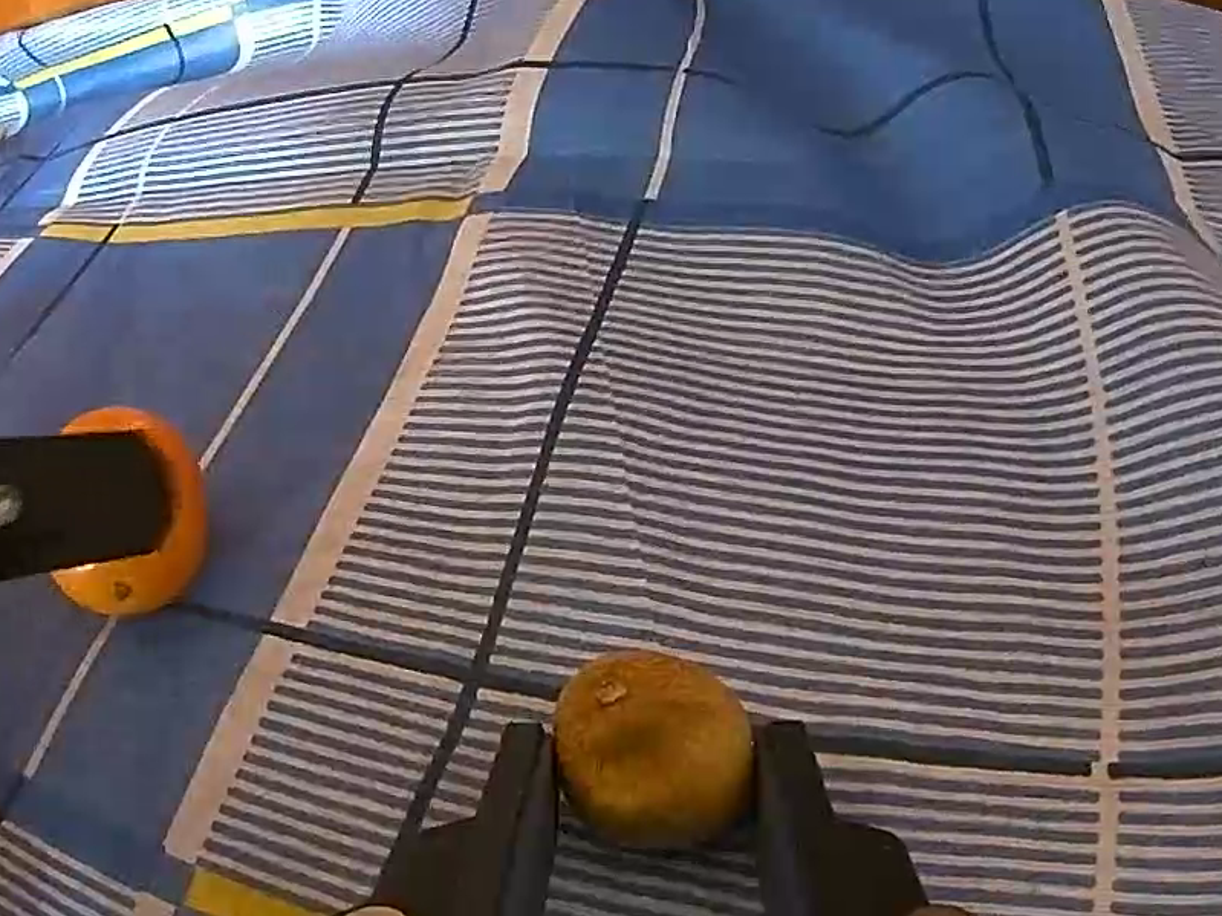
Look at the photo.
the small pale round fruit @ (650,733) breadth: 2.4 centimeters
the orange @ (115,589) observed depth: 14.5 centimeters
